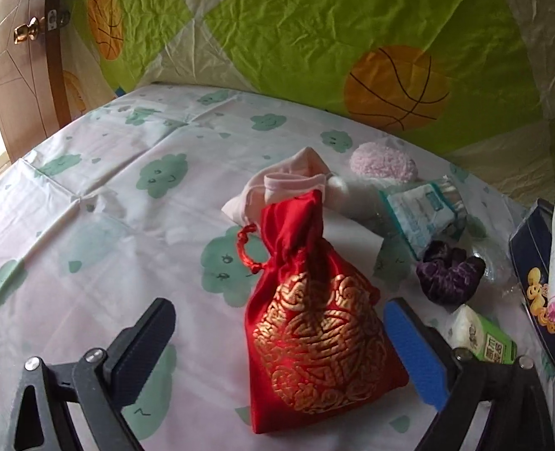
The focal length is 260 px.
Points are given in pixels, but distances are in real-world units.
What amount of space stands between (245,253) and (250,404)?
9.3 cm

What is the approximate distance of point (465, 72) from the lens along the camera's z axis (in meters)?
0.227

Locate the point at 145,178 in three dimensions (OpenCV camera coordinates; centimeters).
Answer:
(-12.2, -4.4, 21.3)

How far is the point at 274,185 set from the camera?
0.537ft

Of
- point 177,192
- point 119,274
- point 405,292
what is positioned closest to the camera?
point 119,274

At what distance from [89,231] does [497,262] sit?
0.364 m

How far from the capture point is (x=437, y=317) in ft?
0.510

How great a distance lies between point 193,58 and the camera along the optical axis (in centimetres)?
34.7

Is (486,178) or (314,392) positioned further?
(486,178)

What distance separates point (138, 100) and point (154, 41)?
11.8 cm

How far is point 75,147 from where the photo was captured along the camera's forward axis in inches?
9.49

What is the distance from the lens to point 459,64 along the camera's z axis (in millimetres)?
223

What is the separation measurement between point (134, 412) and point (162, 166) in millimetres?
209

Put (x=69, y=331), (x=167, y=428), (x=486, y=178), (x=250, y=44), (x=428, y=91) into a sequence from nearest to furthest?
(x=167, y=428)
(x=69, y=331)
(x=428, y=91)
(x=250, y=44)
(x=486, y=178)

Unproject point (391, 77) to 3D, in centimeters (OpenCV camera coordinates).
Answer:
(15.3, -20.0, 28.0)

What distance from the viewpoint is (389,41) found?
0.244 meters

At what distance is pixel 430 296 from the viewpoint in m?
0.159

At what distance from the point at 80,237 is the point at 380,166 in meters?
0.276

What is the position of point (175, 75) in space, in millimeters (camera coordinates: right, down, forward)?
(-187, -276, 387)

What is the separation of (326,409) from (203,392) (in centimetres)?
6.2

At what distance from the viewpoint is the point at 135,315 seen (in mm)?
129

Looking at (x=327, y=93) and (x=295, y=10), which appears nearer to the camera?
(x=295, y=10)

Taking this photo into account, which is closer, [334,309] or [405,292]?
[334,309]
